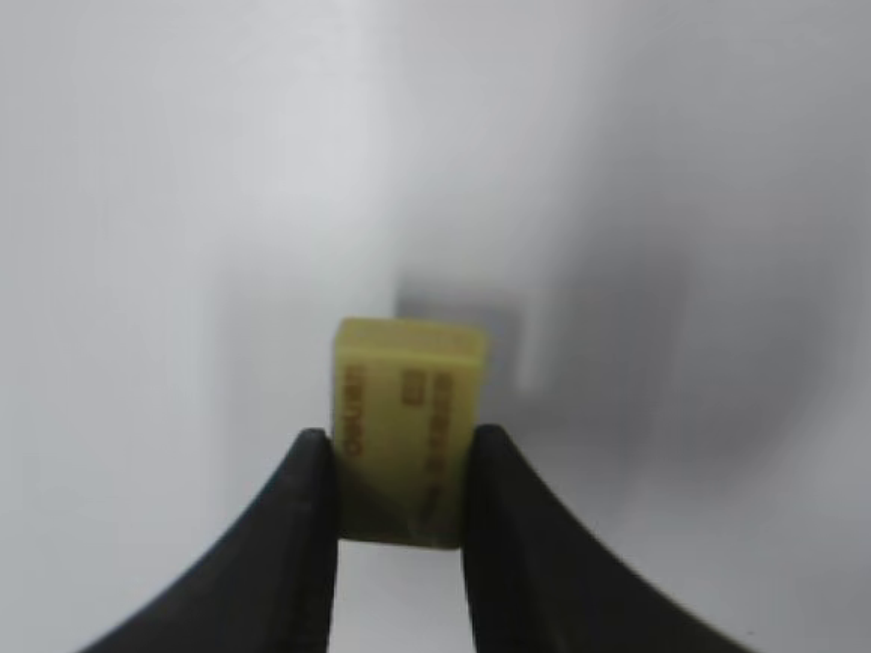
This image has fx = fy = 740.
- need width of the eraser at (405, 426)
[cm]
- 2.0 cm
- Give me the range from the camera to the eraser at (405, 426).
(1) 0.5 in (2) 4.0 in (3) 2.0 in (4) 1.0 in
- 2
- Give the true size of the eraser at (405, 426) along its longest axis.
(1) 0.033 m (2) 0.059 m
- 1
